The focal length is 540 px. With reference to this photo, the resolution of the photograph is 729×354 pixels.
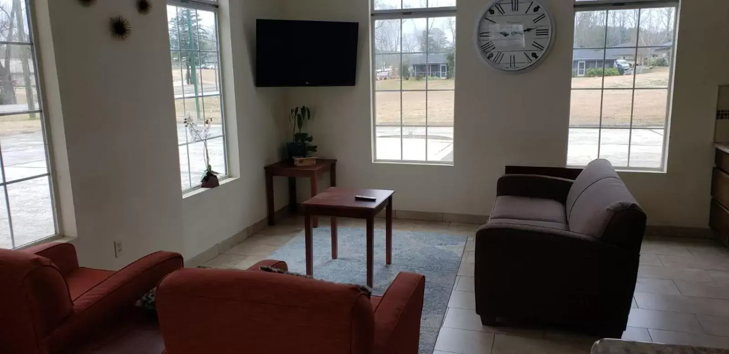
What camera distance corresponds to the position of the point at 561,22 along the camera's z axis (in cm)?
455

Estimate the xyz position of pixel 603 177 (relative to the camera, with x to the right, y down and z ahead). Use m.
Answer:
(1.52, 0.00, 3.42)

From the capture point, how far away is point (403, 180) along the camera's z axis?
5297 millimetres

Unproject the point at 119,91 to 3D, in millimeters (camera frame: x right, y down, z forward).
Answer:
(-1456, -509, 3193)

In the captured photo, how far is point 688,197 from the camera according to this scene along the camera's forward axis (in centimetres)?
457

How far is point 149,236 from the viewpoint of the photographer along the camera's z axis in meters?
3.51

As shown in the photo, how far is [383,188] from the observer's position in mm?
5406

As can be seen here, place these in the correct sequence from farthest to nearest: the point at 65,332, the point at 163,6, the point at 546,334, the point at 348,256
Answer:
1. the point at 348,256
2. the point at 163,6
3. the point at 546,334
4. the point at 65,332

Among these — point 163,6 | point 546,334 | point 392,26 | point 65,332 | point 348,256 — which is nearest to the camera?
point 65,332

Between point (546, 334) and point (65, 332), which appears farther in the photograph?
point (546, 334)

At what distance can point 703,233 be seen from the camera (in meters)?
4.58

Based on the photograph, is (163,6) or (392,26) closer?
(163,6)

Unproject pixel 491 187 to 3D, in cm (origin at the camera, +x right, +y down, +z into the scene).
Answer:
(119, 9, 503)

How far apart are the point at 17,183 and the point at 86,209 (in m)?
0.37

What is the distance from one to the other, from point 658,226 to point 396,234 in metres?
2.28

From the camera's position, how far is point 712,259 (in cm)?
407

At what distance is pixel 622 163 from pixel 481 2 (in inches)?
74.3

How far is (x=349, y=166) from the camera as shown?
5.41 m

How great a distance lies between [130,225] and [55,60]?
108 centimetres

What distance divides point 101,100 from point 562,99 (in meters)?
3.60

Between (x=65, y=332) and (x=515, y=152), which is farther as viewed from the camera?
(x=515, y=152)

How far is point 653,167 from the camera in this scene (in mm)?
4684

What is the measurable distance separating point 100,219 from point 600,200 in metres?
2.85
